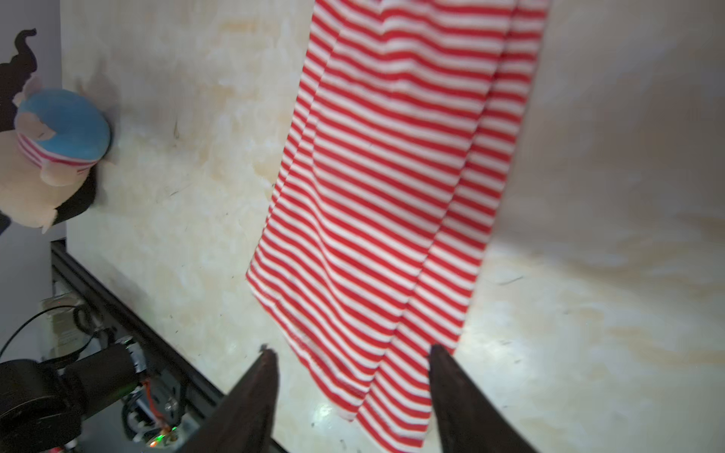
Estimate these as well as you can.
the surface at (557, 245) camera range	14 centimetres
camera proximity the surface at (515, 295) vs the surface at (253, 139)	The surface at (515, 295)
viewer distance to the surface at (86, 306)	40 centimetres
